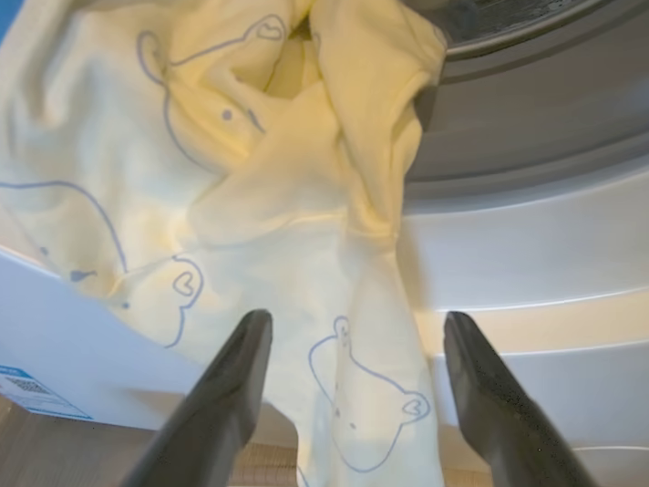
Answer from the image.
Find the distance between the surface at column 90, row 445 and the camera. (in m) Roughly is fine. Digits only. 0.42
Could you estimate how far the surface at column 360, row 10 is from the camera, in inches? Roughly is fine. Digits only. 6
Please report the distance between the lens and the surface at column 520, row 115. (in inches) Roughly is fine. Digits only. 5
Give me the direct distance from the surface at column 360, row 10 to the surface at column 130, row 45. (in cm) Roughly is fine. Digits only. 8
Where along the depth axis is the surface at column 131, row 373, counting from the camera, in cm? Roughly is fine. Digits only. 30
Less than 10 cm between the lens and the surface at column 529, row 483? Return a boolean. True
